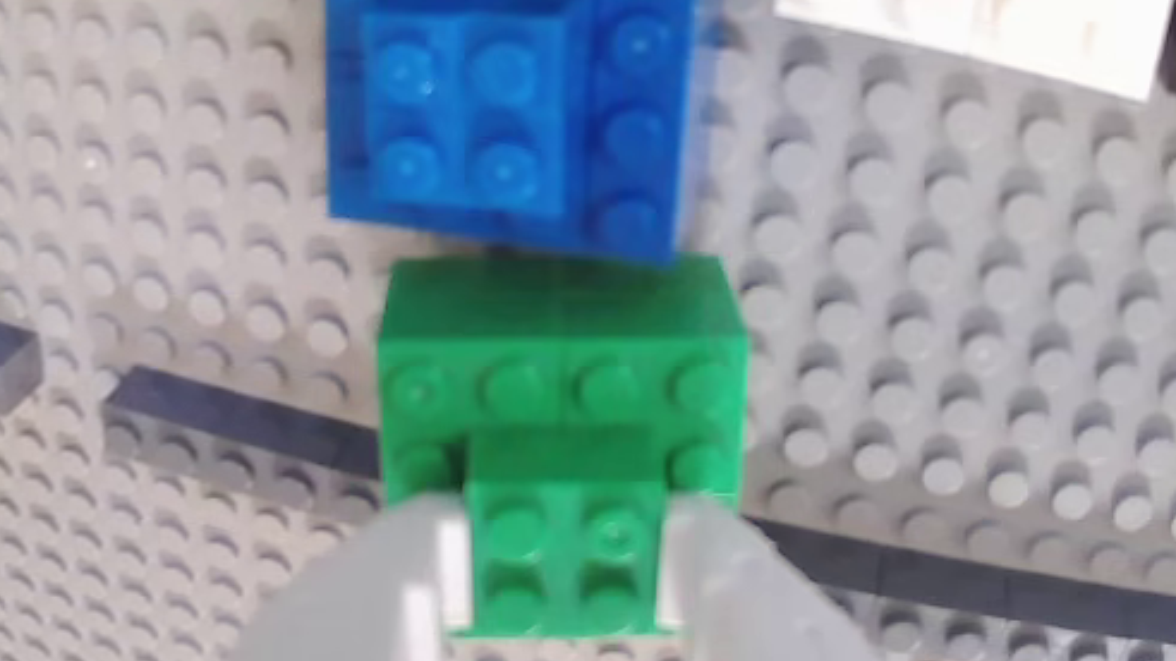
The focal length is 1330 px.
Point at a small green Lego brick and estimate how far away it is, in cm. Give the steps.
Location: (568, 501)
Opposite edges: (473, 534), (660, 530)
Size in pixels = sqrt((660 - 473)**2 + (534 - 530)**2) = 187 px
Physical size ~ 1.6 cm
Distance = focal length * physical size / size in pixels = 1330 * 1.6 / 187 = 11.4 cm
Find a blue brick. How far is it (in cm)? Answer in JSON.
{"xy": [508, 17], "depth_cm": 9.6}
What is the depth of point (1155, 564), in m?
0.137
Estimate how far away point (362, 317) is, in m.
0.154
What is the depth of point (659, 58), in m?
0.104
